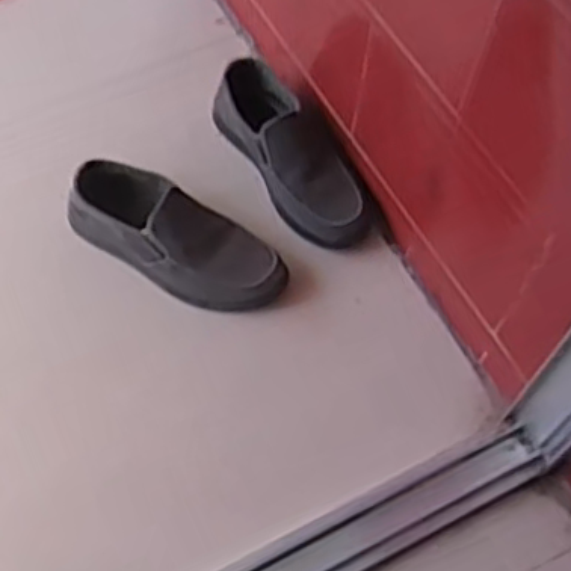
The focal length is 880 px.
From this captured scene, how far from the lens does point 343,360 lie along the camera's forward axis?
102.8cm

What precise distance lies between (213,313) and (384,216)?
24.2 cm

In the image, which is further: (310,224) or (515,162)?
(310,224)

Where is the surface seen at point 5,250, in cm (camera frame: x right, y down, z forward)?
(-35.9, -4.6, 110.2)

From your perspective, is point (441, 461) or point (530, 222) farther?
point (441, 461)

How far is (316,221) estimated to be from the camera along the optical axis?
41.64 inches

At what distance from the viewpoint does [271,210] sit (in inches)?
43.26

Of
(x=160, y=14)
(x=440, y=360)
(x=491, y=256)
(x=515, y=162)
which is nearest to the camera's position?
(x=515, y=162)

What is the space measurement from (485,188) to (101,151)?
54.1 cm

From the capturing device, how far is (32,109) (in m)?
1.205

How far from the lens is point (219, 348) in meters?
1.034

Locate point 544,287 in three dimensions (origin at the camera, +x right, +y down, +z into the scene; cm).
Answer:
(24.5, 0.2, 86.7)

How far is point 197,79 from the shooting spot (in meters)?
1.212

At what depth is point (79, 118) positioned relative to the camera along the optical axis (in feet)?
3.953

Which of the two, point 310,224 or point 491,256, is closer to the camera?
point 491,256

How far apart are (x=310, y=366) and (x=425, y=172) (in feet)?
0.832

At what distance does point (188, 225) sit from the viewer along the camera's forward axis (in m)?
1.013

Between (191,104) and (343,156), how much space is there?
23.5 centimetres

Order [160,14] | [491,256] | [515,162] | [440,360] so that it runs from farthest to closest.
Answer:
[160,14] > [440,360] > [491,256] > [515,162]

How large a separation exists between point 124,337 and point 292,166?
286 millimetres

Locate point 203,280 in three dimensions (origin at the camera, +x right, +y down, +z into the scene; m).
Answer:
(-0.096, -0.006, 1.010)

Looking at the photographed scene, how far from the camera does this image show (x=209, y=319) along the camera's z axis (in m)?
1.033

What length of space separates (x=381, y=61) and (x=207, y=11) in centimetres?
39.4
